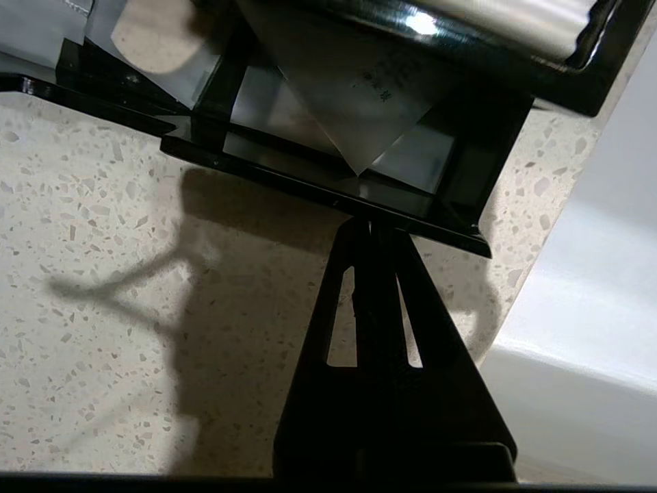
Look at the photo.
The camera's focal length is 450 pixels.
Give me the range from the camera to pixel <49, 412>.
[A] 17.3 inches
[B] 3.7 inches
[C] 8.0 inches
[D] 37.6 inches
C
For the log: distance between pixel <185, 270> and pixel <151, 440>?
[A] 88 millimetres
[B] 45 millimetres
A
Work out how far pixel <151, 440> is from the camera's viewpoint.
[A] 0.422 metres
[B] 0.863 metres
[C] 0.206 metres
C
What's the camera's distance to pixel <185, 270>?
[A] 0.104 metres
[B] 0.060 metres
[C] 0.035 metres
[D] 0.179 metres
D
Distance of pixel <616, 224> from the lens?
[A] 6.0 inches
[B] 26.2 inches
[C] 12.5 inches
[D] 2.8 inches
C
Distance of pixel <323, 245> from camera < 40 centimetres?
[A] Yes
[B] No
A
